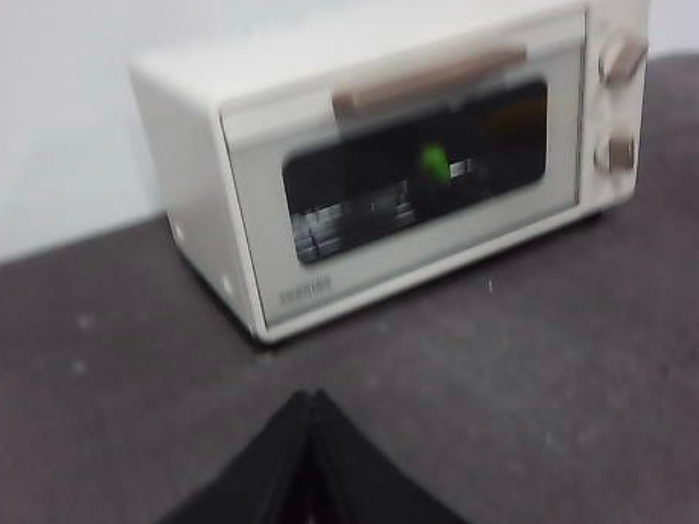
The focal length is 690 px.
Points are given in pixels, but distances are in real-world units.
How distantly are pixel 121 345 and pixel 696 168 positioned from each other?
0.581m

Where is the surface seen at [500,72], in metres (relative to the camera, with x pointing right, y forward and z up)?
(0.106, 0.499, 0.134)

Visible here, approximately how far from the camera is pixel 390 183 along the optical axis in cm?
49.8

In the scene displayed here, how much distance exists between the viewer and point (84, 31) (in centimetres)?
70.0

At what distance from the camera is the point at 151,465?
0.431m

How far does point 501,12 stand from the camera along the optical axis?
49.5cm

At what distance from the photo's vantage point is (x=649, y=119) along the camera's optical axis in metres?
0.857

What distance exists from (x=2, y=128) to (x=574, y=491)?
63.1 centimetres

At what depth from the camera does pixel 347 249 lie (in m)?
0.503

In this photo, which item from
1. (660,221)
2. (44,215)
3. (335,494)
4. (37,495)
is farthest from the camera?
(44,215)

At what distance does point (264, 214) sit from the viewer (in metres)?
0.455

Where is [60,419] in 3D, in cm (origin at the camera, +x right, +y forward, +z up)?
(-20.7, 48.4, -11.3)

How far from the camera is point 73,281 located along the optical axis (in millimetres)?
676

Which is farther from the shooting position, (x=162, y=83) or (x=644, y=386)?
(x=162, y=83)

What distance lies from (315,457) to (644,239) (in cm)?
56.1

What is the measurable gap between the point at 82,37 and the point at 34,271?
0.247m

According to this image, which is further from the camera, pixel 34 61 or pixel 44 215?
pixel 44 215

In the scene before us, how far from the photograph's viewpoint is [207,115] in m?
0.406

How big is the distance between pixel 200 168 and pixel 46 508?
9.30 inches

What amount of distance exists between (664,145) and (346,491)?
30.85 inches

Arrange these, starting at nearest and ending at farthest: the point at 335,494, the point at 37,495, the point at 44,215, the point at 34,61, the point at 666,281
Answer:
the point at 335,494, the point at 37,495, the point at 666,281, the point at 34,61, the point at 44,215

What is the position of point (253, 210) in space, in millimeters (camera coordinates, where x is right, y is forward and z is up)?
(-63, 450, 33)

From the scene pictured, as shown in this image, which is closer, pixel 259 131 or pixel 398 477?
pixel 398 477
